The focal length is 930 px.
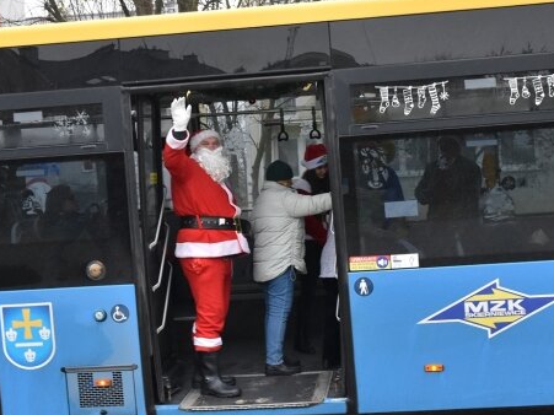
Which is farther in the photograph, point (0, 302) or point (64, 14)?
point (64, 14)

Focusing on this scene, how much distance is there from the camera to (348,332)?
591 centimetres

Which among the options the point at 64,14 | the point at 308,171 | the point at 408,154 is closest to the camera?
the point at 408,154

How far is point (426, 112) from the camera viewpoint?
577 cm

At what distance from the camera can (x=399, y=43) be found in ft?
19.1

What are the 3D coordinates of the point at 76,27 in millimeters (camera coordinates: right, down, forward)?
(-1309, -1176, 6022)

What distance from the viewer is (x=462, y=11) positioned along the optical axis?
5813 millimetres

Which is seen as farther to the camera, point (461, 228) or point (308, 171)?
point (308, 171)

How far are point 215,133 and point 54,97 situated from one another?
1.22 metres

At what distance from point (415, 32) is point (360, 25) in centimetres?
35

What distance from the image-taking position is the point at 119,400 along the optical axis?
6.09 meters

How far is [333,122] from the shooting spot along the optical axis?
5.86m

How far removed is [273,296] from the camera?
6547 millimetres

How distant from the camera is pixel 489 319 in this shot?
583 centimetres

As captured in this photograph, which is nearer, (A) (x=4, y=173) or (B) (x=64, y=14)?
(A) (x=4, y=173)

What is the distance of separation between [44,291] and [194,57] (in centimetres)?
183

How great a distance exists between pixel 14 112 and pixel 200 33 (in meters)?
1.34

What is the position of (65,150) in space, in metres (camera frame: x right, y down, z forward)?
(-1.37, -0.37, 6.02)

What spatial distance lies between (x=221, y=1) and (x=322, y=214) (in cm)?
1075

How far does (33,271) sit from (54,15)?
36.1 feet

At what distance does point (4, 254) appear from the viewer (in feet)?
20.2

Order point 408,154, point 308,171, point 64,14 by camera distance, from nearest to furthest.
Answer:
point 408,154, point 308,171, point 64,14

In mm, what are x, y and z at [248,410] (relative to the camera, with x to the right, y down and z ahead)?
(-182, 1308, 6014)
